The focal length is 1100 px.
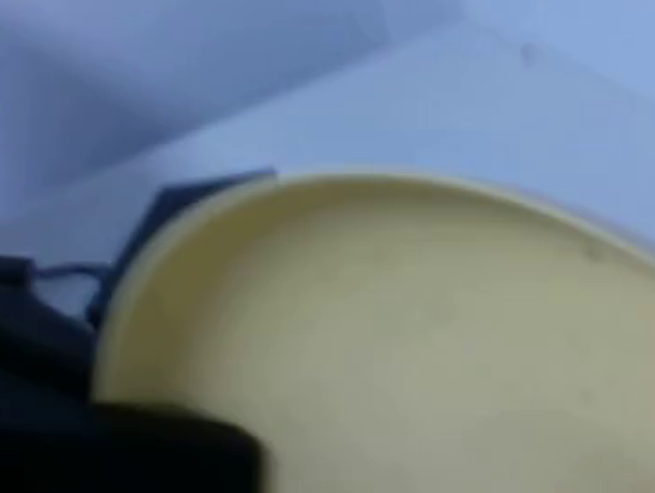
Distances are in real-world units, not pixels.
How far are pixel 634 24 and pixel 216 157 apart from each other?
0.387 meters

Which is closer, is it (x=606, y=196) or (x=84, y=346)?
(x=84, y=346)

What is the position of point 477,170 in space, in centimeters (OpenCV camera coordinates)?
(12.1, -6.1, 90.4)

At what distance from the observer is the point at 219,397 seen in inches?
9.88

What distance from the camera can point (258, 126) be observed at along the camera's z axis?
1.073 metres

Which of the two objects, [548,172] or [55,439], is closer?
[55,439]

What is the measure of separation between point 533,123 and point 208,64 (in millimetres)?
382

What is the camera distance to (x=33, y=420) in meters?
0.241

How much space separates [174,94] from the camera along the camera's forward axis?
1162 millimetres

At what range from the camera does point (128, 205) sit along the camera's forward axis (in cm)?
100.3

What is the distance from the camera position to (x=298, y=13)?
118.6cm

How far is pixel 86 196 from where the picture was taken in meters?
1.038

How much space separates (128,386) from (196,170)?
2.589 ft

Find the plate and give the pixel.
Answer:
(553, 451)

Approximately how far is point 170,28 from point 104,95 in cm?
9.5

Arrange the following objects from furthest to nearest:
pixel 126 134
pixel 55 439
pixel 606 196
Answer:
pixel 126 134, pixel 606 196, pixel 55 439

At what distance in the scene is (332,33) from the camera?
121.3cm

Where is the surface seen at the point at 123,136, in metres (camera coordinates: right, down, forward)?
(-0.212, -0.114, 1.159)
